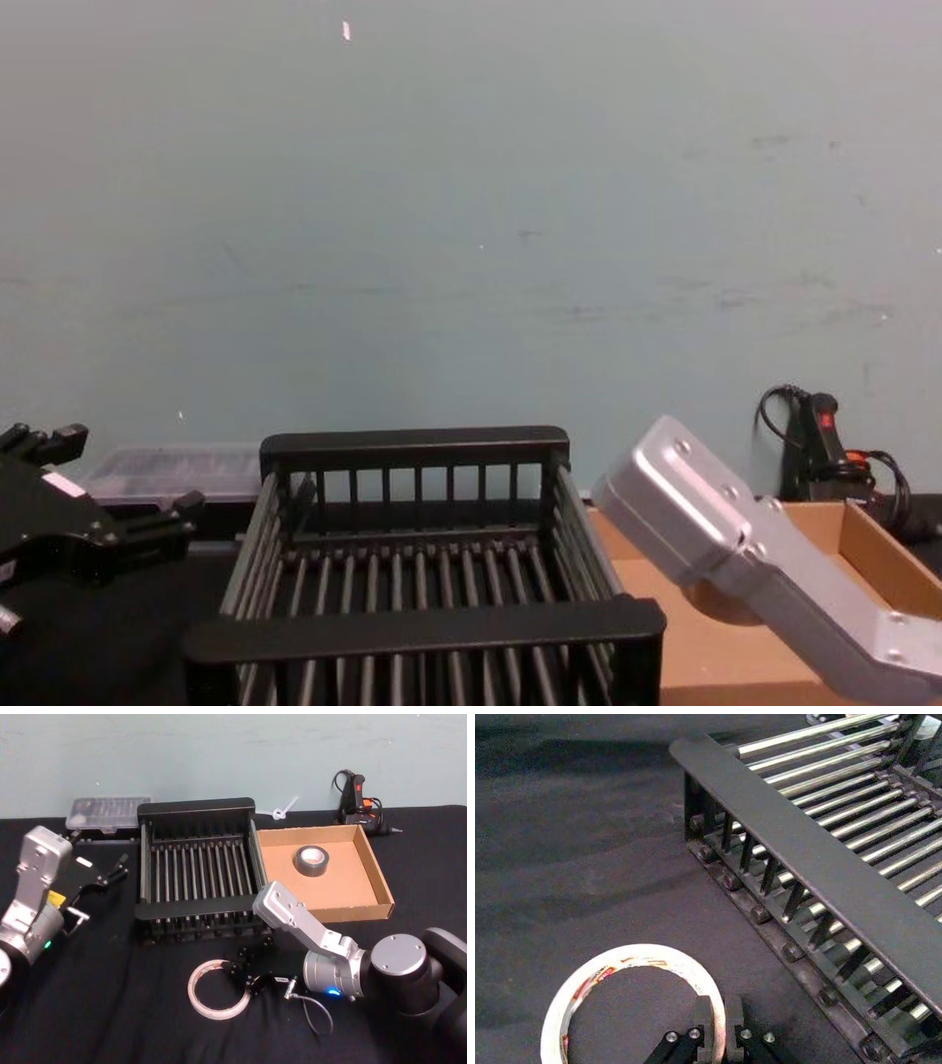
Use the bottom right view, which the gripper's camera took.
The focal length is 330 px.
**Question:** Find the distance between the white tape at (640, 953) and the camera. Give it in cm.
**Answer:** 19.1 centimeters

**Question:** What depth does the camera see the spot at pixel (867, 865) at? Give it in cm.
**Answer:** 13.3 centimeters

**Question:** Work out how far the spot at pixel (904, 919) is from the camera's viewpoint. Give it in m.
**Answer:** 0.117 meters

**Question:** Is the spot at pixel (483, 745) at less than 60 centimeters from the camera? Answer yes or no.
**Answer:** yes

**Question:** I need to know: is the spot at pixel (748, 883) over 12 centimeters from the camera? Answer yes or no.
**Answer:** yes

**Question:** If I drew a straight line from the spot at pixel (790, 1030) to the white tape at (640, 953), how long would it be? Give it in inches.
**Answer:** 3.7 inches

